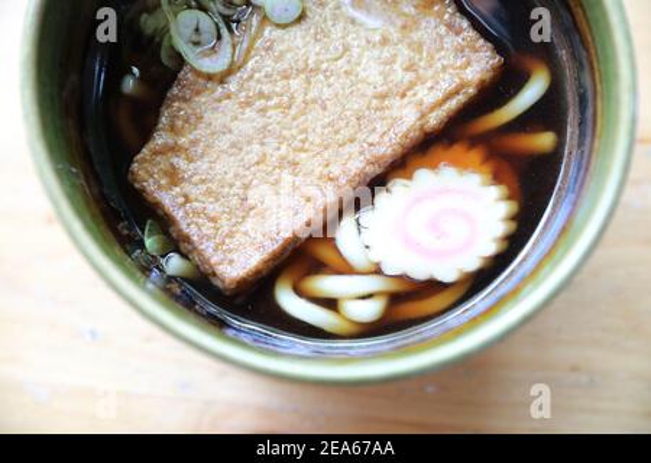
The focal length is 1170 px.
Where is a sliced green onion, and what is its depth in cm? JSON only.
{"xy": [196, 29], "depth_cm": 31.2}
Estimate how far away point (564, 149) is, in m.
0.311
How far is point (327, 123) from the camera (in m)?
0.312
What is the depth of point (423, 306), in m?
0.310
